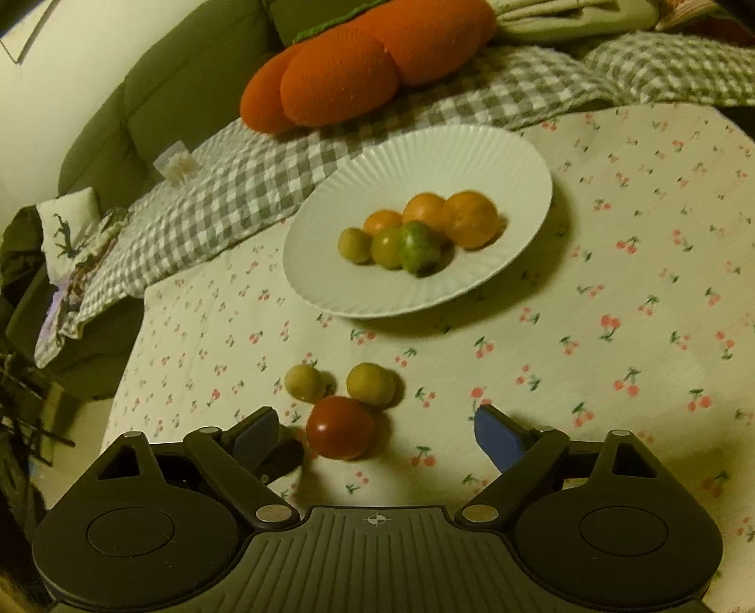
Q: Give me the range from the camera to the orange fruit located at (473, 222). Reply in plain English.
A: The depth of the orange fruit located at (473, 222) is 20.1 centimetres.
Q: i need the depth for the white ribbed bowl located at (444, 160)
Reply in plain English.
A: The distance from the camera to the white ribbed bowl located at (444, 160) is 28.3 centimetres.
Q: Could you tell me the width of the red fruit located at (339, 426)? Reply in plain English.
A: Edge to edge, the red fruit located at (339, 426) spans 3.7 centimetres.
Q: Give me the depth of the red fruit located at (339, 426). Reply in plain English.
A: In this image, the depth of the red fruit located at (339, 426) is roughly 18.3 centimetres.
